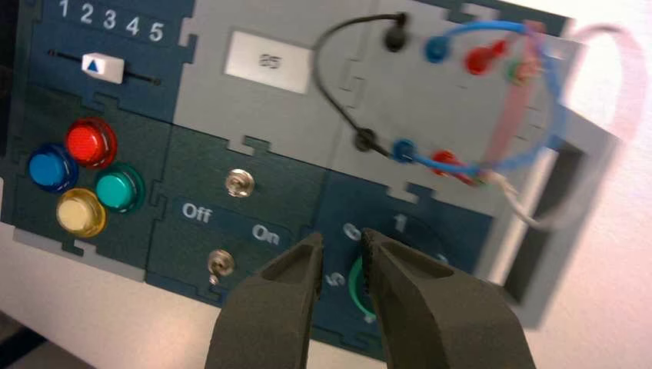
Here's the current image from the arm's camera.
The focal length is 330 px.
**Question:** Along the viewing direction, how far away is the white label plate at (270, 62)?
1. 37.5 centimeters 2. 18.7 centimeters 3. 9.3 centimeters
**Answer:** 2.

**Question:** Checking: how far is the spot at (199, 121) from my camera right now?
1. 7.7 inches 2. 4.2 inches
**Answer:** 1.

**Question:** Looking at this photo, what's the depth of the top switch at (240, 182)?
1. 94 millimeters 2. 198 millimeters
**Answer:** 2.

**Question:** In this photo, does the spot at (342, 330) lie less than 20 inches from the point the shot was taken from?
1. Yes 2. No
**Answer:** 1.

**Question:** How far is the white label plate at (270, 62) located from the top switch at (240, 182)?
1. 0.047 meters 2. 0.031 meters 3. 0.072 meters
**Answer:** 3.

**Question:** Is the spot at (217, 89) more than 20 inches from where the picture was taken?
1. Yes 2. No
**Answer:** 2.

